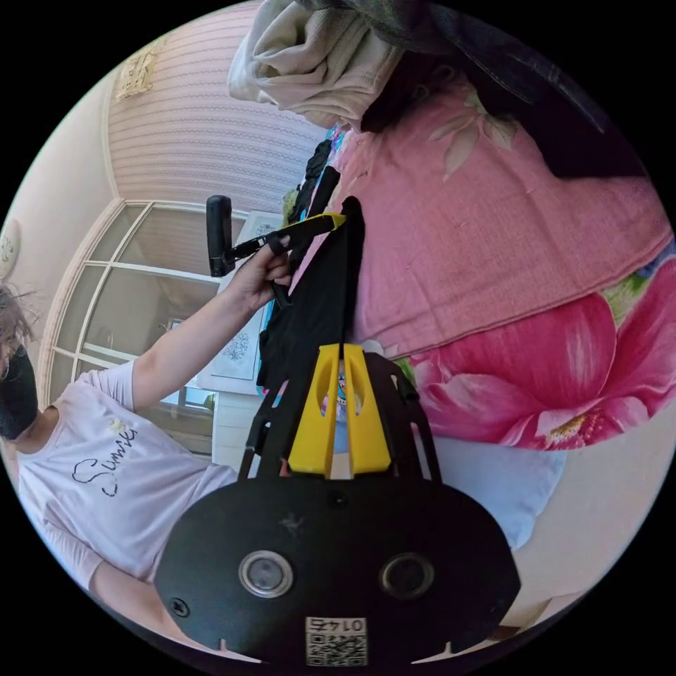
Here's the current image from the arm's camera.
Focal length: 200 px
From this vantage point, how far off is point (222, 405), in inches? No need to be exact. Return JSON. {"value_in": 56}
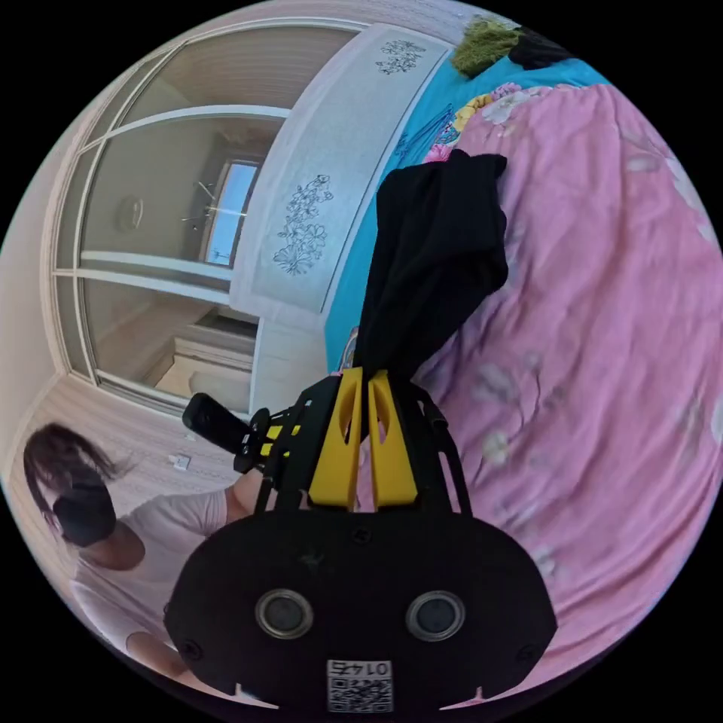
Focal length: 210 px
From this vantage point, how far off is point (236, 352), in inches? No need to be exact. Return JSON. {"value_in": 93}
